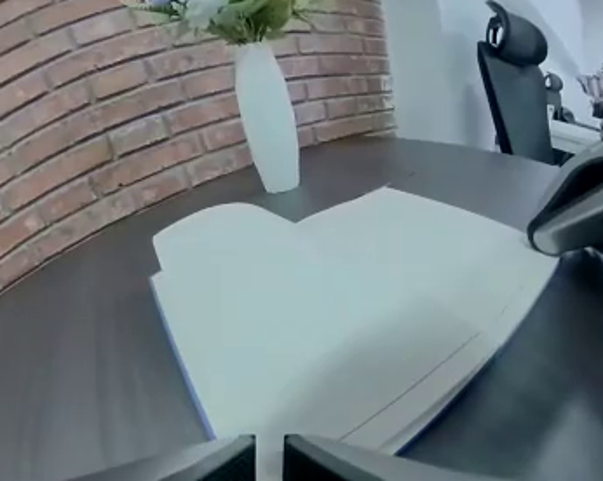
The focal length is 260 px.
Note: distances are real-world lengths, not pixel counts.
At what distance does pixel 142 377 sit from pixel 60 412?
0.073 m

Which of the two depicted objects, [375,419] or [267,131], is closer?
[375,419]

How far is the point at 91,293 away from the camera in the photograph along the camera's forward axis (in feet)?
0.818

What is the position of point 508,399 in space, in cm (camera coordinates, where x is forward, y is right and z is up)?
(9.9, 10.7, -7.1)

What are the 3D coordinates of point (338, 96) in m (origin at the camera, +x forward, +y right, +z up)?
(0.750, 0.109, 0.412)

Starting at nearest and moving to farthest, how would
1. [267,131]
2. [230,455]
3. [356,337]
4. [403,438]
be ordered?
[230,455] → [403,438] → [356,337] → [267,131]

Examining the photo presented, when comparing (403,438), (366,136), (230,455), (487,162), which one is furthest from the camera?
(366,136)

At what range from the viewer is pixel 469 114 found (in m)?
0.804

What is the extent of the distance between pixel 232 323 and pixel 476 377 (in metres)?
0.140

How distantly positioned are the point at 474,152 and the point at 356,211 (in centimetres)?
39.9

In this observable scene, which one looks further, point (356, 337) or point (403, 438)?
point (356, 337)

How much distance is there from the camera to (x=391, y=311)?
165 millimetres

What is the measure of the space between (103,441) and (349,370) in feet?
0.499

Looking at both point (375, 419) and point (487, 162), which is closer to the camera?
point (375, 419)

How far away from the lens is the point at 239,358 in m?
0.134

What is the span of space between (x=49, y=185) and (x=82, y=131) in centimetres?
12.2

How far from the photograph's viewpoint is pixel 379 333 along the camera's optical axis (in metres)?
0.151

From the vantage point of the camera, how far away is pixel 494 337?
129mm

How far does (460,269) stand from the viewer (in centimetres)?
18.5

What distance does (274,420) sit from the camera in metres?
0.111

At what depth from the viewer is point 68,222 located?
430 millimetres

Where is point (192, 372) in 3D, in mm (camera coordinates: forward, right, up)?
(130, -63, -74)

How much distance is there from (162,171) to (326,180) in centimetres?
35.1
